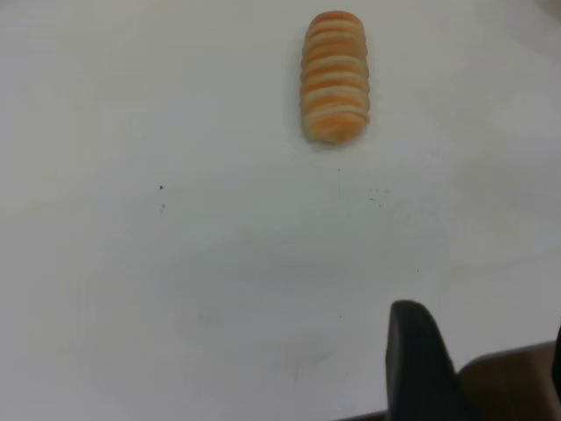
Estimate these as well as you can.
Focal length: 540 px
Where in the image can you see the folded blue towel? I can't spot any folded blue towel.
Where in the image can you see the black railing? The camera can't see the black railing from here.
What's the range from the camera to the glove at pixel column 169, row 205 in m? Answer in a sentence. This photo doesn't show any glove.
